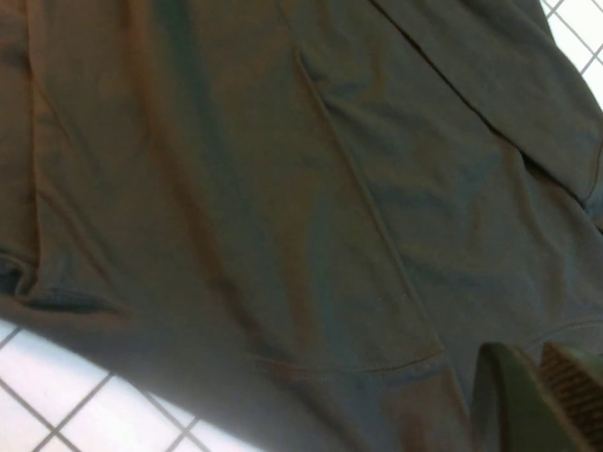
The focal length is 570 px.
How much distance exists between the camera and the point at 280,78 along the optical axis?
0.359 metres

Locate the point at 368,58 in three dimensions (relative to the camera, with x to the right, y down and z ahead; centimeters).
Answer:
(4.4, -11.1, 37.9)

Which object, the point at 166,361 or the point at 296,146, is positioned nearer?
the point at 166,361

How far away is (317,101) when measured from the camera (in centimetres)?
36.0

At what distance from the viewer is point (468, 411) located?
0.336 metres

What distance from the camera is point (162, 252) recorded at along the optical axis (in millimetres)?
313

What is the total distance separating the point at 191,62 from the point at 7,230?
0.454ft

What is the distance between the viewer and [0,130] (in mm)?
308

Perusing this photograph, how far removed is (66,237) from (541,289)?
0.291 metres

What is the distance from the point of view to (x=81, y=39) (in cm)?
33.1

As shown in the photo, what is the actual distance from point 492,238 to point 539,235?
1.45 inches

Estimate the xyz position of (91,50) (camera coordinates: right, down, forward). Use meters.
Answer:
(-0.118, -0.099, 0.331)

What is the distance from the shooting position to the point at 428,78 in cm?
38.8

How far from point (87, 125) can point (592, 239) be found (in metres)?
0.333

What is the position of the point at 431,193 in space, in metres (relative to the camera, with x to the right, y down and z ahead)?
(0.084, -0.021, 0.368)

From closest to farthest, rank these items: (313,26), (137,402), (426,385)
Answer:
(137,402) < (426,385) < (313,26)

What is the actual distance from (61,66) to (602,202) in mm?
362

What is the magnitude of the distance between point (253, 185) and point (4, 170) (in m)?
0.130

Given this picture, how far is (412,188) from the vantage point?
365mm

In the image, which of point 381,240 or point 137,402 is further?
point 381,240

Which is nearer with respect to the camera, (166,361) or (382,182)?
(166,361)

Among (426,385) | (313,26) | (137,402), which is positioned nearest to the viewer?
(137,402)

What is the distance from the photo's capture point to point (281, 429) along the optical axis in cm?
30.9
